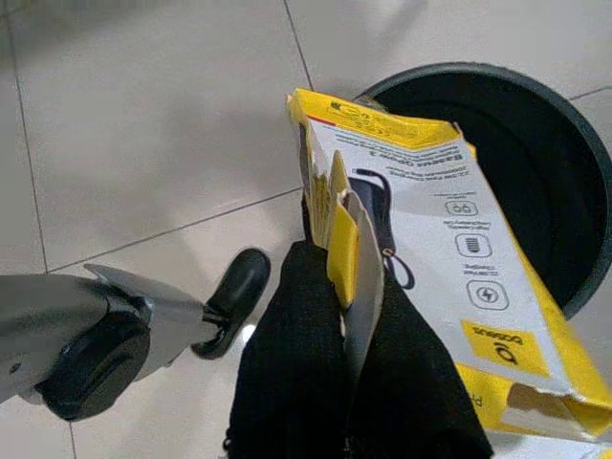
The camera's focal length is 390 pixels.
the box @ x=430, y=248 camera depth: 14 cm
